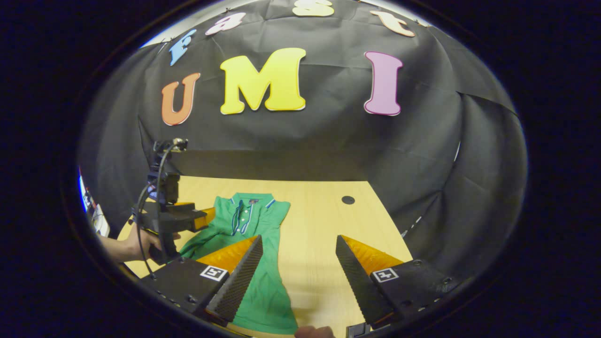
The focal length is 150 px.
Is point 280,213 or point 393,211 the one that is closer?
point 280,213

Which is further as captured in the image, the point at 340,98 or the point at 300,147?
the point at 300,147

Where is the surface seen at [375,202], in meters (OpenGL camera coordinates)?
(0.298, -0.136, -0.546)

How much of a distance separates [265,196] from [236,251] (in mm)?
478

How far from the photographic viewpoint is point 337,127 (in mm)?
521

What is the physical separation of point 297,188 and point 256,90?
0.48 metres

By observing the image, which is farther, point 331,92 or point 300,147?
point 300,147

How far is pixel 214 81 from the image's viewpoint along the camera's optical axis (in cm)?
43.9

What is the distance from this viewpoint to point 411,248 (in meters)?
0.65

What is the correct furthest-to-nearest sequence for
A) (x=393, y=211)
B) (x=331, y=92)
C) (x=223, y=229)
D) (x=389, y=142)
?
(x=393, y=211)
(x=389, y=142)
(x=331, y=92)
(x=223, y=229)

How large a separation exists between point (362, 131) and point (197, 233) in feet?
2.33

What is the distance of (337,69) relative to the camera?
0.40 m

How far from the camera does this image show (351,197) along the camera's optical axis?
0.58 meters

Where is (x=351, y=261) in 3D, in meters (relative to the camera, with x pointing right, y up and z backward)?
(0.039, -0.079, -0.094)

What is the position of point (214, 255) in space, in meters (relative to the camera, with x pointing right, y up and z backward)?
(-0.071, -0.076, -0.089)

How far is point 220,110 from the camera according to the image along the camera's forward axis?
0.50m

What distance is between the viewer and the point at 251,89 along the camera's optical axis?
461 millimetres

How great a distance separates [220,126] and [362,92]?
0.57 metres

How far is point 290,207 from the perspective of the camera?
53.0 cm

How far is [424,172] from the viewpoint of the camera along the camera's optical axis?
20.38 inches

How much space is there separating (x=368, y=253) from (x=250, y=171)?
642mm

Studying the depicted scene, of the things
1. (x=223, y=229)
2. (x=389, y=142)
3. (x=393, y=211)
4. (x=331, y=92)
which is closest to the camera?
(x=223, y=229)

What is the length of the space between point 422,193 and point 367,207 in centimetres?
34.6
